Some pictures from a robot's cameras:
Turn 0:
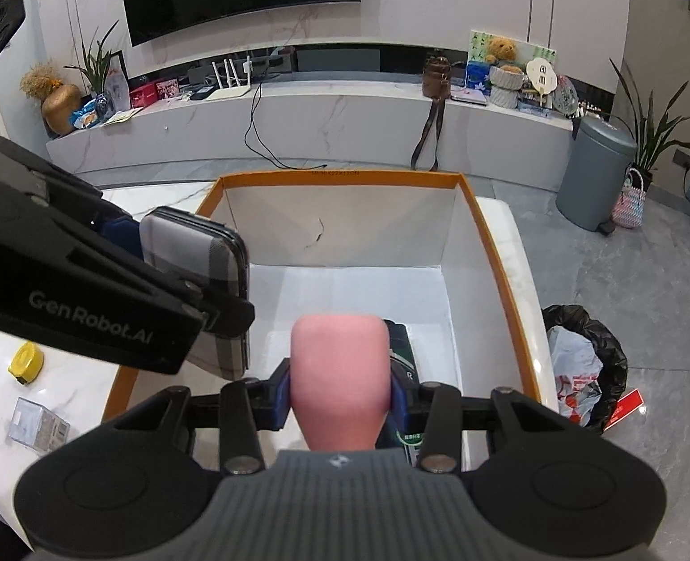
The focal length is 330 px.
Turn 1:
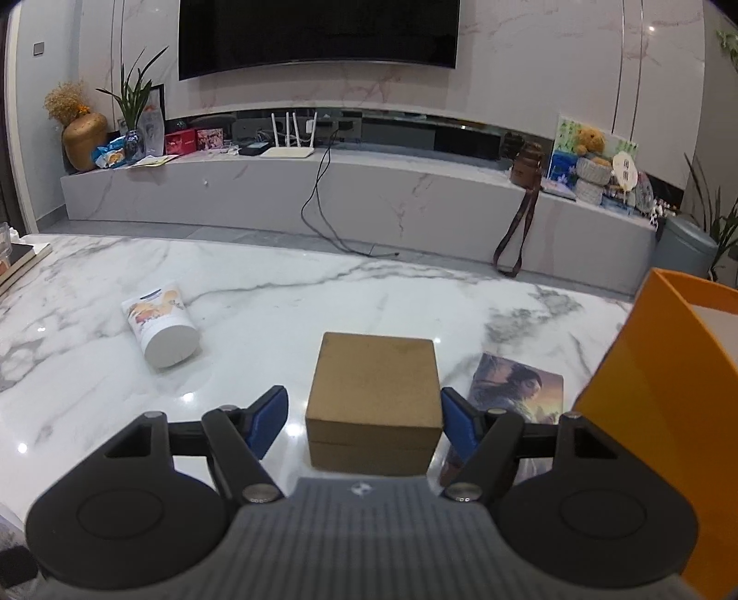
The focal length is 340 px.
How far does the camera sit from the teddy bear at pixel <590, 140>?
Maybe 0.969 m.
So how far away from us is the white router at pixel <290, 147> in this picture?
The depth is 1.264 m.
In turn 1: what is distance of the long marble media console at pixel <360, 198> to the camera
It's about 1.186 m away.
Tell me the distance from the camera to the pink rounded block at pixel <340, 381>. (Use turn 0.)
0.112 m, roughly.
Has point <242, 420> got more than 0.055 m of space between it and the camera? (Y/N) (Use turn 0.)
Y
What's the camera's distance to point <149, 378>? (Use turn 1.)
Somewhere near 0.198 m.
